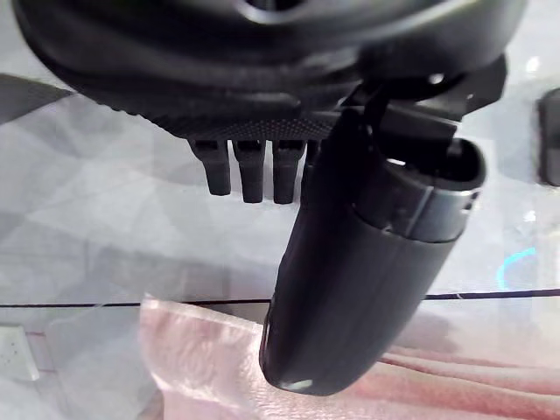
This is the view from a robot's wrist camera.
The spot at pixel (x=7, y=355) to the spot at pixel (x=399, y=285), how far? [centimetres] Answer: around 59.6 centimetres
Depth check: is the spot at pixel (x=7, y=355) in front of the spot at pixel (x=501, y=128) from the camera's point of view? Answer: no
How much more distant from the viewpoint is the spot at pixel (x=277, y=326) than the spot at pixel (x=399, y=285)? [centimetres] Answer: around 2.1 centimetres
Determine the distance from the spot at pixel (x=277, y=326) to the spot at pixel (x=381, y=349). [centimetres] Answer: around 3.3 centimetres
